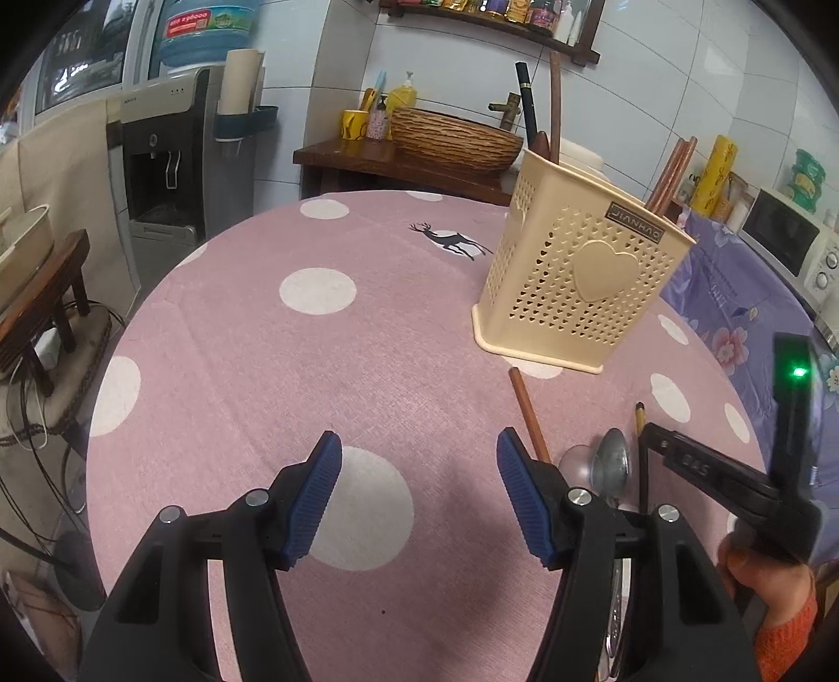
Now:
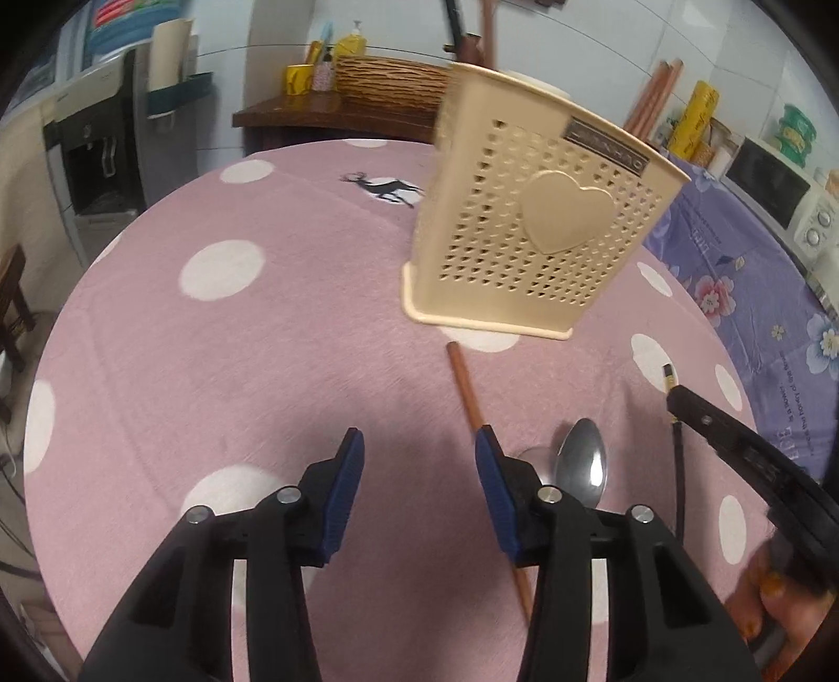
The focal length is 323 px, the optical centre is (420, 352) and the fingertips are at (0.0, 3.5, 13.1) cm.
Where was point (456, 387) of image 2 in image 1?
[517, 401]
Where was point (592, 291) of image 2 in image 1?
[620, 334]
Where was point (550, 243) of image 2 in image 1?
[591, 293]
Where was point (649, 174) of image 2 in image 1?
[664, 242]
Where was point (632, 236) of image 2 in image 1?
[651, 289]
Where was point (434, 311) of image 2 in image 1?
[500, 344]
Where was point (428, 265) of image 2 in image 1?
[501, 306]
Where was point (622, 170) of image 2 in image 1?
[645, 239]
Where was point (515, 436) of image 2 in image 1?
[561, 441]
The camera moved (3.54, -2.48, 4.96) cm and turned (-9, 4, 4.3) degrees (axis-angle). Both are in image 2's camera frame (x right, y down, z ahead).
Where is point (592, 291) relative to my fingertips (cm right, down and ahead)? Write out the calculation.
Match in image 1: (620, 334)
Lens distortion: too large to triangulate
Depth ~ 19.4 cm
Right of the camera ~ 11.7 cm
Down from the camera ~ -4.1 cm
From the fingertips = (right, down, depth) - fingertips = (11.7, -4.1, 19.4) - (0.0, 3.5, 13.1) = (11.7, -7.6, 6.3) cm
Between the fingers? no
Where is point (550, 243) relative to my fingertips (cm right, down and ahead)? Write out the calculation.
Match in image 1: (591, 293)
Lens distortion: too large to triangulate
Depth ~ 15.9 cm
Right of the camera ~ 7.1 cm
Down from the camera ~ -6.0 cm
From the fingertips = (right, down, depth) - fingertips = (7.1, -6.0, 15.9) - (0.0, 3.5, 13.1) = (7.1, -9.5, 2.8) cm
Between the fingers? no
